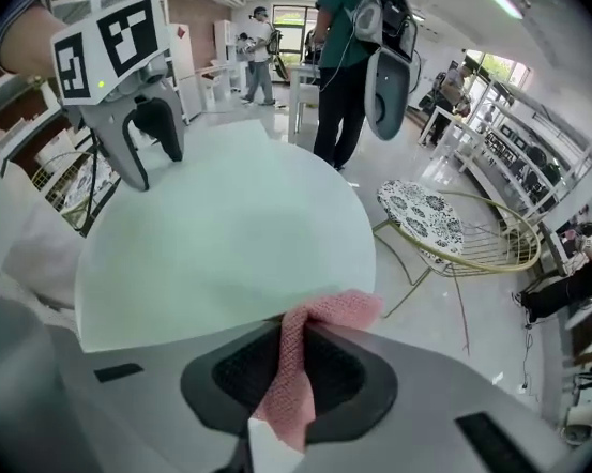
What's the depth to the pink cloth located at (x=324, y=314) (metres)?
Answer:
That's 0.105m.
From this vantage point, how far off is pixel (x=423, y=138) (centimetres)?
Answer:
It's 217.2cm away.
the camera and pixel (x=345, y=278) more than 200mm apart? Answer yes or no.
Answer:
no
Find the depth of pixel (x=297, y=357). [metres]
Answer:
Maybe 0.091m.
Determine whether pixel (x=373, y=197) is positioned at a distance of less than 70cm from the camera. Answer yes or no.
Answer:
no
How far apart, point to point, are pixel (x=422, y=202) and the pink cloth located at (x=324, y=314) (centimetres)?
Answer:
Around 69.5cm.
